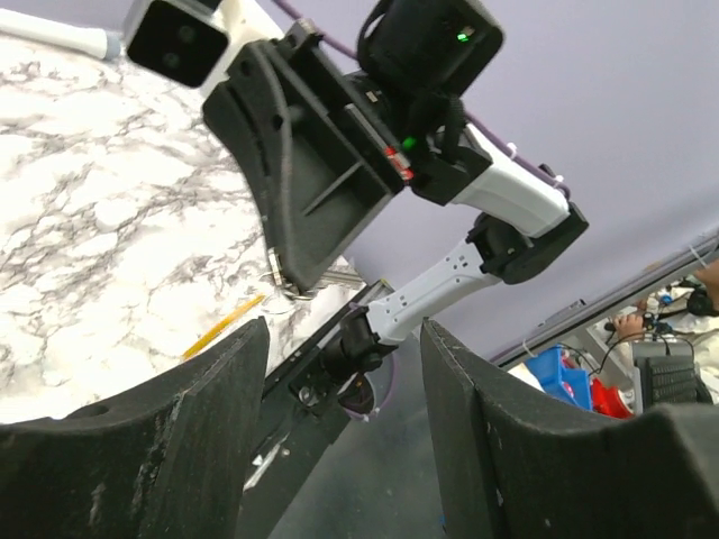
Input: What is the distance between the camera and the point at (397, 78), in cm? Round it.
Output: ~27 cm
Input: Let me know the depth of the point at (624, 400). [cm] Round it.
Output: ~139 cm
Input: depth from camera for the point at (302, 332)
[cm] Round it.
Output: ~77 cm
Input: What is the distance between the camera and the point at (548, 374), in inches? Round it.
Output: ~44 in
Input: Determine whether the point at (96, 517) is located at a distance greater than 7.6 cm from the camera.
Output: No
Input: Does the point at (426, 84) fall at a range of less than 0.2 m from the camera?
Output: No
